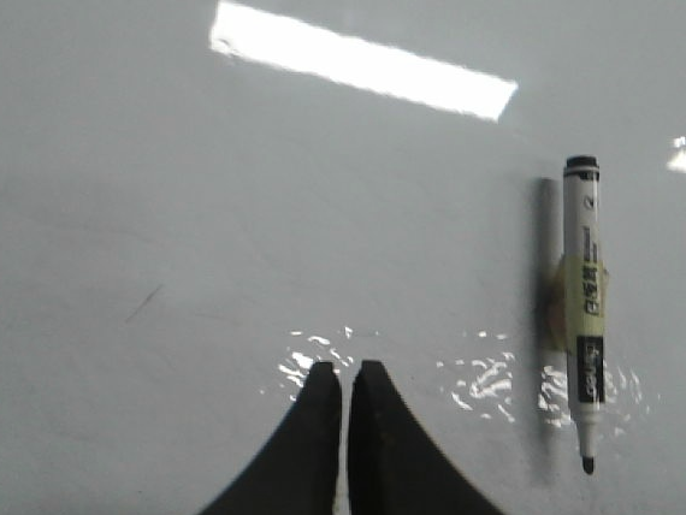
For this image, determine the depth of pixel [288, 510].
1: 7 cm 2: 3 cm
1
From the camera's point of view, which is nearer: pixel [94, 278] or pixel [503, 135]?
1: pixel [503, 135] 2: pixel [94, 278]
2
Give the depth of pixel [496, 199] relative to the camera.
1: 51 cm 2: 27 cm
2
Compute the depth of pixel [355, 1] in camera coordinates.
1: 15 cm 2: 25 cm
2
